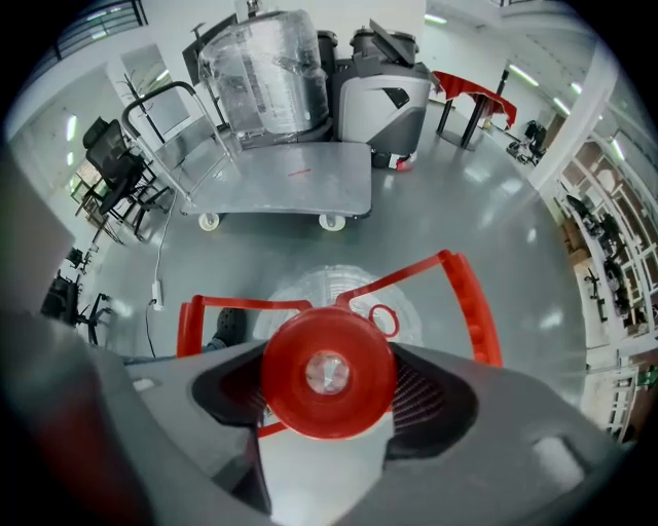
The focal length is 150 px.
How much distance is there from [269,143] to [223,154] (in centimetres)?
36.6

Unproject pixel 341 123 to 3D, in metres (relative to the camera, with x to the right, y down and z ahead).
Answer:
(0.082, -0.889, 0.763)

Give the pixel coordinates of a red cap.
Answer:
[327, 372]

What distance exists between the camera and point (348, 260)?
68.8 cm

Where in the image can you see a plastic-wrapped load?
(261, 73)

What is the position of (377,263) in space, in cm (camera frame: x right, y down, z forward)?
(21.9, -1.3, 67.3)

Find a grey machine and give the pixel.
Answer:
(386, 97)

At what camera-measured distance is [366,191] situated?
60.9 cm

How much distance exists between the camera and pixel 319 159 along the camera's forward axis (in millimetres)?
746

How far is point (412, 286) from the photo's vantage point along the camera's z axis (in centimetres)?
62.4

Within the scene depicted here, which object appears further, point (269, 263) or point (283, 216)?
point (283, 216)

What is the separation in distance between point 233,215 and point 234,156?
501mm

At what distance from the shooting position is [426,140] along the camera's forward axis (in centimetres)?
124.4

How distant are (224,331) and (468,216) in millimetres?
1451

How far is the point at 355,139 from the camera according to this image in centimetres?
82.6

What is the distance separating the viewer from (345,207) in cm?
57.7

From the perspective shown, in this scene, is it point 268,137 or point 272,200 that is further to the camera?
point 268,137

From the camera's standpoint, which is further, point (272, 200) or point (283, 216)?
point (283, 216)

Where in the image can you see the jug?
(329, 293)

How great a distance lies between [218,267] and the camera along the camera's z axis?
717mm

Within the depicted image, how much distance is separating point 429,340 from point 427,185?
0.98m
